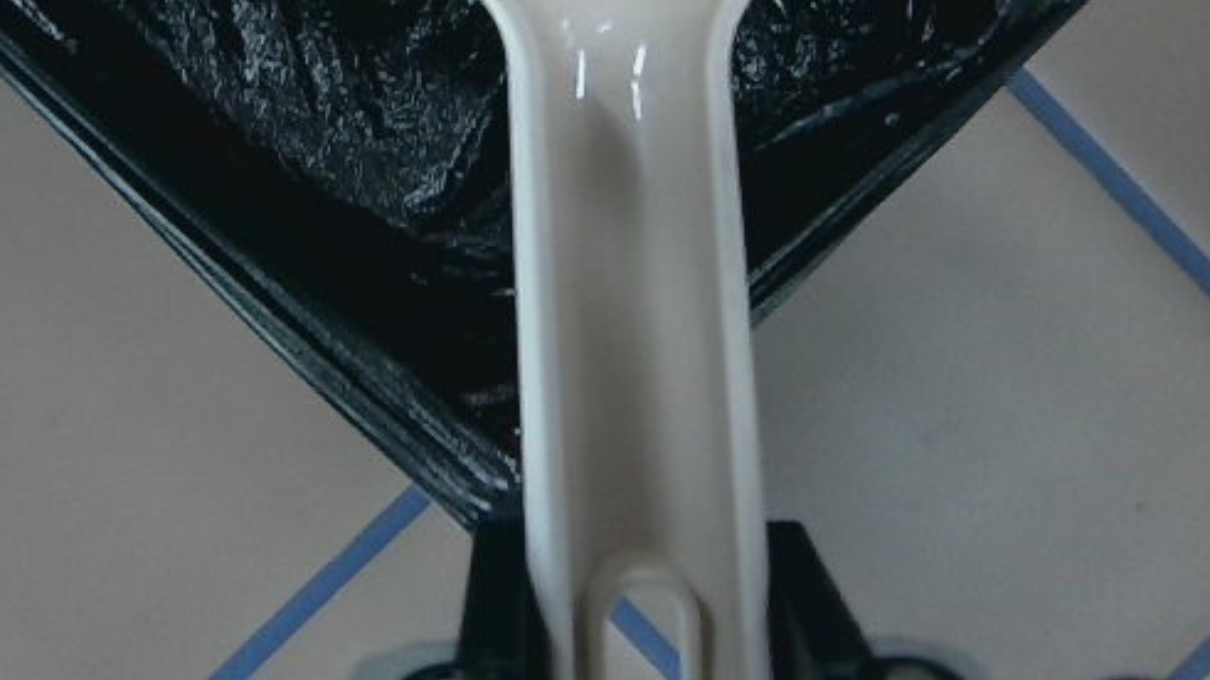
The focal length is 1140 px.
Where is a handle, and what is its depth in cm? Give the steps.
Location: (639, 415)
Edges: (521, 386), (750, 374)
Apparent span = √((750 − 521)² + (386 − 374)²) = 229 px
Real span ≈ 2.9 cm
Distance = focal length × real span / apparent span = 1140 × 2.9 / 229 = 14.4 cm
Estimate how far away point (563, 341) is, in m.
0.150
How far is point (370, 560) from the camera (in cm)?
40.7
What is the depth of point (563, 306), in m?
0.151
